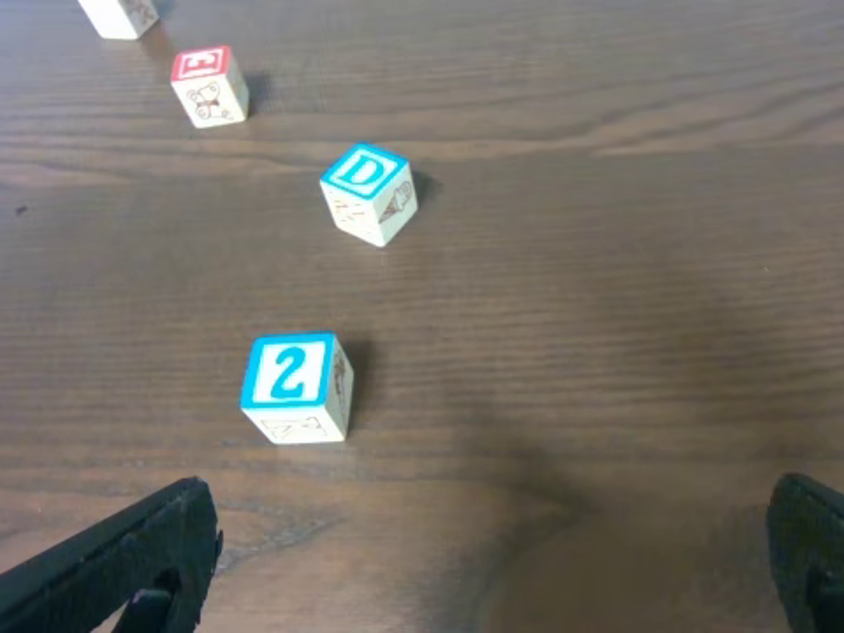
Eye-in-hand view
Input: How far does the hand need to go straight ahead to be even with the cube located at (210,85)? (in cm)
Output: 25.9 cm
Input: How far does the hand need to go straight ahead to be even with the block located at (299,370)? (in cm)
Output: 10.0 cm
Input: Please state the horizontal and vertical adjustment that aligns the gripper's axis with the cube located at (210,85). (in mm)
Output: left by 151 mm, up by 56 mm
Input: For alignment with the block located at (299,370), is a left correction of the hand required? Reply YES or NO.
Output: YES
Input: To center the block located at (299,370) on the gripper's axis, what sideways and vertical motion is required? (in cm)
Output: left by 6.4 cm, down by 2.9 cm
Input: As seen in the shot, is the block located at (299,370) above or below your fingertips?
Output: above
